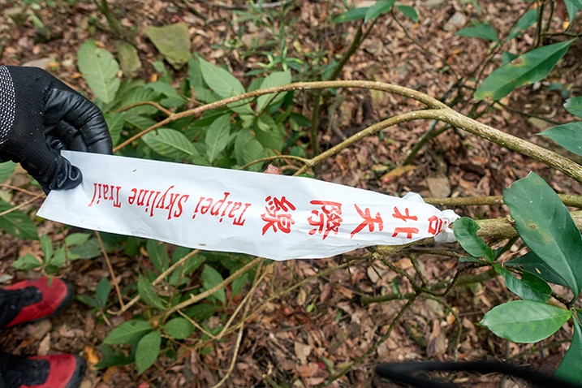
<question>Check the length of the green leaf at pixel <522, 71>. I need it in centimeters. Don't use digits.</question>
<answer>thirteen centimetres</answer>
<question>The plastic trail marker tape — how wide is it in reality in centimeters? Don't use digits.</question>
<answer>eight centimetres</answer>
<question>What is the Euclidean distance between the green leaf at pixel <522, 71> and the plastic trail marker tape at pixel <236, 209> in centimeters? Don't use digits.</question>
<answer>thirty-seven centimetres</answer>
